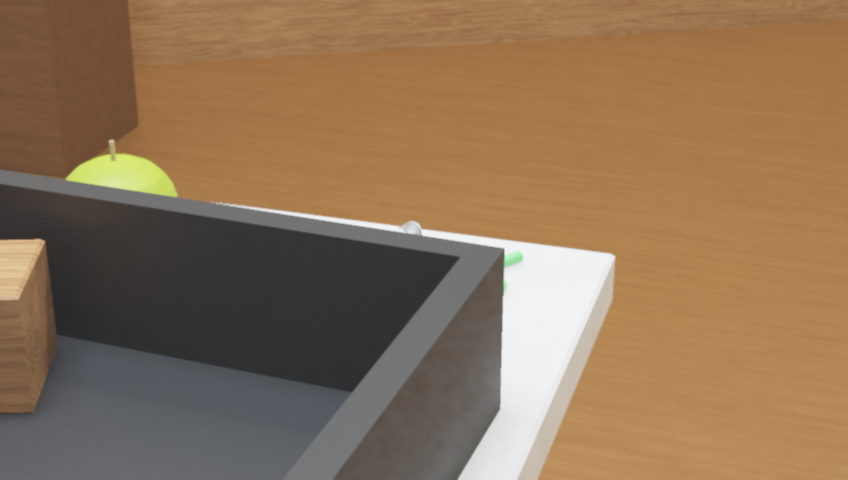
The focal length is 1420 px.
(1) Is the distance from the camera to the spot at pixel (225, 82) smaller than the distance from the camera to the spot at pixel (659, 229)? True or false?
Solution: false
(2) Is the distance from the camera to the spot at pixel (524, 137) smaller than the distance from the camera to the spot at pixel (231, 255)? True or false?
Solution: false
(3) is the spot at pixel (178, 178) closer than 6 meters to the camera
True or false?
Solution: true
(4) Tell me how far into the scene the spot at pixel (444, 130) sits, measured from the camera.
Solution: 3.51 meters
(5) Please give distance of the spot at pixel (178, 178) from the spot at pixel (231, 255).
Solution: 2.68 meters
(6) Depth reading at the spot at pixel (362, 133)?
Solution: 3.49 meters
